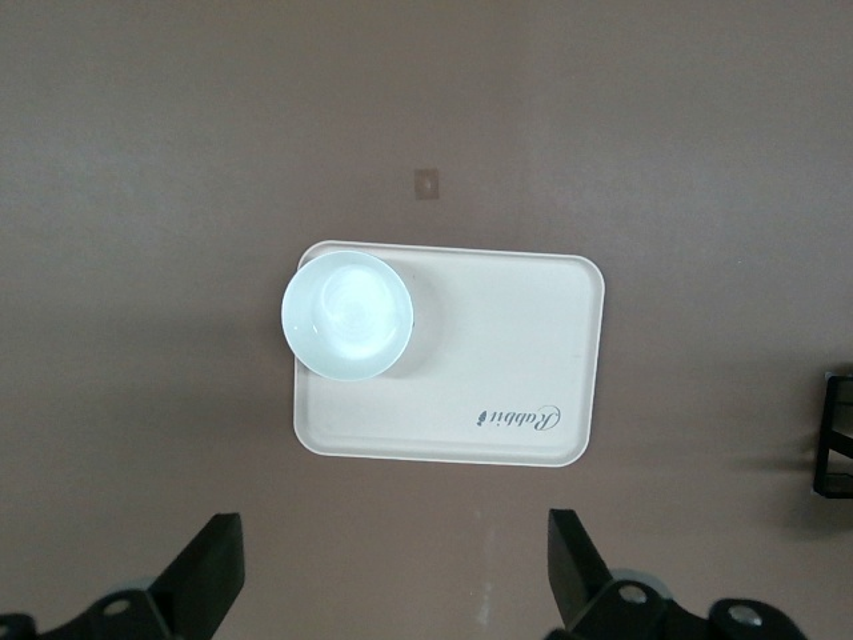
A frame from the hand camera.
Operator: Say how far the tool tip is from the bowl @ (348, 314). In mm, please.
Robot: 357
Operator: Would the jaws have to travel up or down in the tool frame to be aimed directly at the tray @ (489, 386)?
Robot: down
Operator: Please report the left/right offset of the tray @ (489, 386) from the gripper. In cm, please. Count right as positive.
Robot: 7.1
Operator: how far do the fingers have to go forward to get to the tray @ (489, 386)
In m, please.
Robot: 0.369
